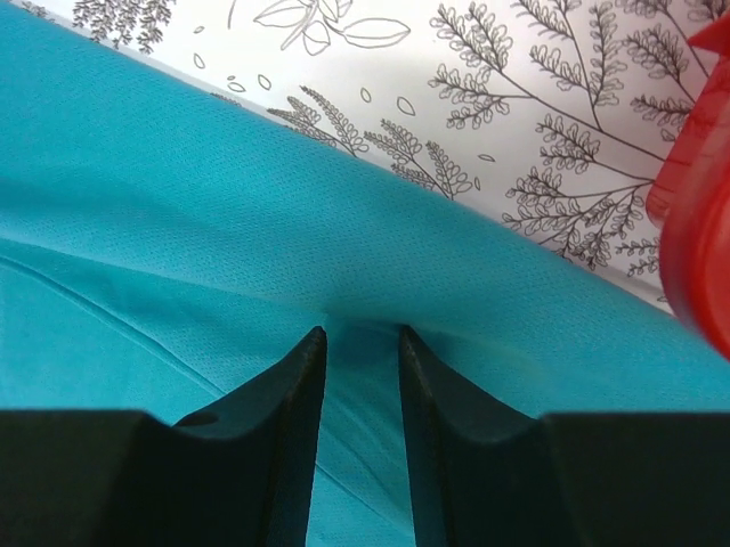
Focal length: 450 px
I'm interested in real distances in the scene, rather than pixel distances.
how far is it pixel (618, 378) to pixel (637, 39) Answer: 3.8 in.
Tell me whether pixel (49, 41) is closer to the camera than pixel (414, 71). Answer yes or no. Answer: No.
What's the camera depth reading for pixel (448, 169)? Answer: 5.5 in.
